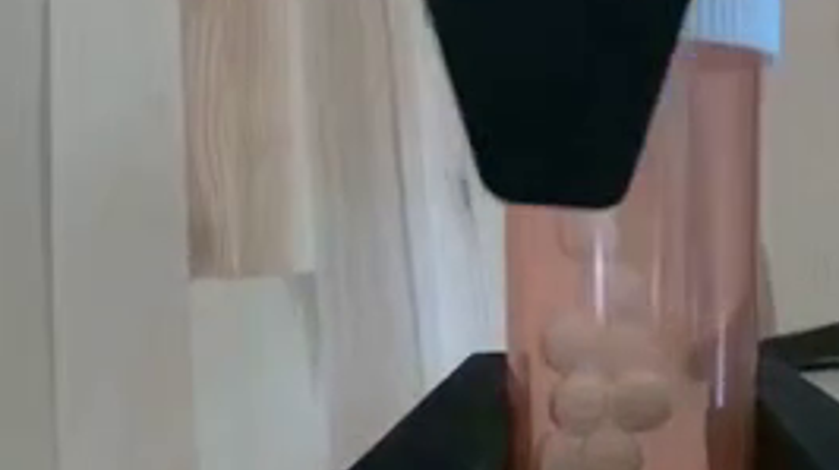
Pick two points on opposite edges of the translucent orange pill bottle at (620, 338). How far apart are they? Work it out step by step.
Real size ≈ 2.2 cm
Opposite edges: (507, 333), (756, 344)
Size in the image = √((756 - 507)² + (344 - 333)²) = 249 px
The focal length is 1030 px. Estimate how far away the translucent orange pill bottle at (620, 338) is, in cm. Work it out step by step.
Distance from the camera = focal length · real size / size in the image = 1030 · 2.2 / 249 = 9.1 cm
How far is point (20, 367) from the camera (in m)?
0.327
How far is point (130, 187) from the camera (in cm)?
35.3
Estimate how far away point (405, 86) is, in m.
0.396
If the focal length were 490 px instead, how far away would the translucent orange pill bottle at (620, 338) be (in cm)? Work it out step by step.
Distance from the camera = focal length · real size / size in the image = 490 · 2.2 / 249 = 4.3 cm
